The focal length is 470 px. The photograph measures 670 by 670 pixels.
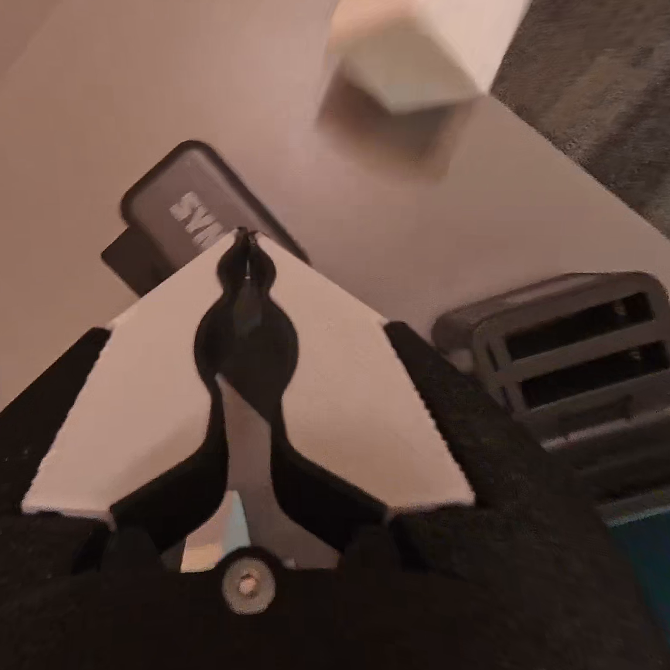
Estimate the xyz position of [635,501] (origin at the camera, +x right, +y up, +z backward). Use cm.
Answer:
(8.7, -4.8, -16.9)

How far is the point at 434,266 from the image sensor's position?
24.4 cm

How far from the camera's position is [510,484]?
0.075 metres

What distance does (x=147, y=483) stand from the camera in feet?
0.213

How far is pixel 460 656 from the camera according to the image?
0.053m

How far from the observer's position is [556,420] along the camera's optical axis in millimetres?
208

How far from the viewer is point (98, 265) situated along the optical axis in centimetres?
22.6

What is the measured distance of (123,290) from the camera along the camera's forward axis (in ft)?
0.752

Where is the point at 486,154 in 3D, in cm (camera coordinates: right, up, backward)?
(7.1, 9.0, -23.9)

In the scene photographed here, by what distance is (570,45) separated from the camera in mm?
1007

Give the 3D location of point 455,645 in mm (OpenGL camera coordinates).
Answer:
(11, -30, -54)

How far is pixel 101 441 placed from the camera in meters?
0.069
